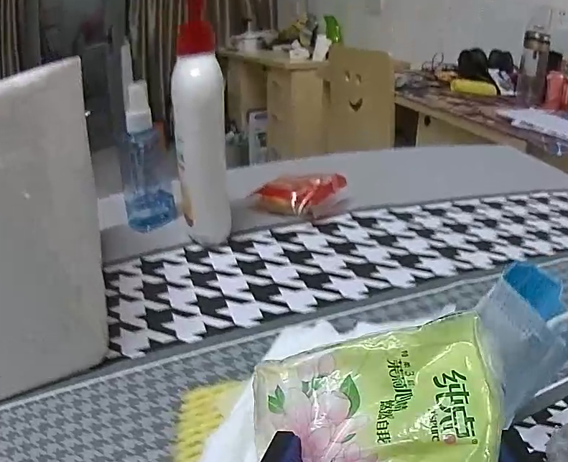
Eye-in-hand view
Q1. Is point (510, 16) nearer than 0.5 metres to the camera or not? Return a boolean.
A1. False

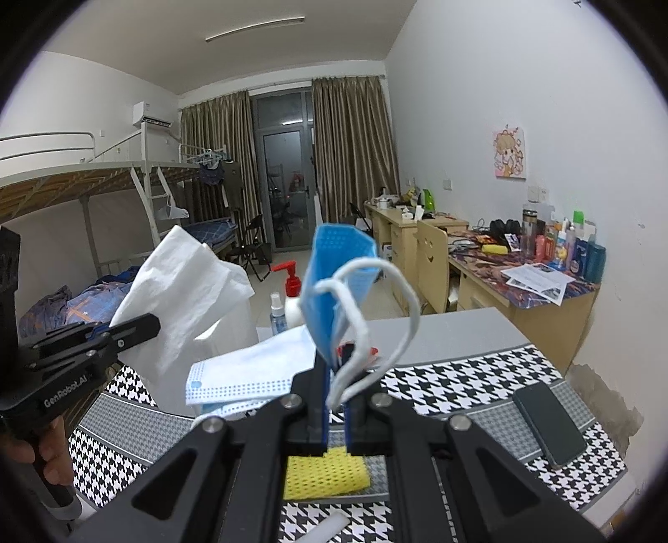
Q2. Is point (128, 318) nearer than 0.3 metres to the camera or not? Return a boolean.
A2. True

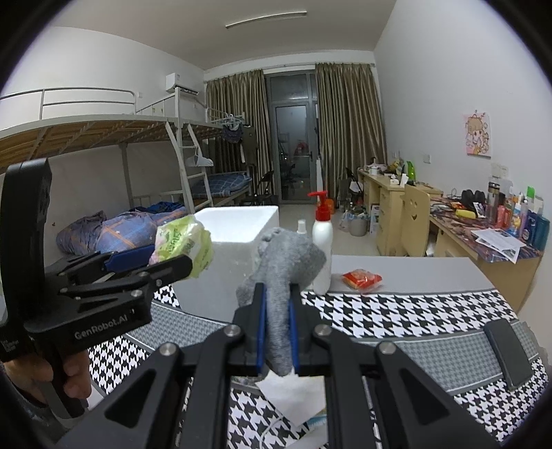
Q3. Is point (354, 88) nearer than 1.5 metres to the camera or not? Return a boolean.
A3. False

